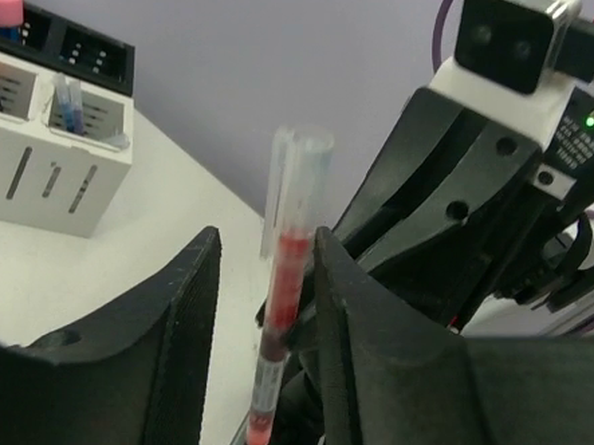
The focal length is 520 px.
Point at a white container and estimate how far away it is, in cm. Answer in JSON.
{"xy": [6, 166], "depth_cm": 49.7}
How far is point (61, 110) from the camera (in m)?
0.545
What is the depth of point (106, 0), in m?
0.812
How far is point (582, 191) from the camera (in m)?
0.269
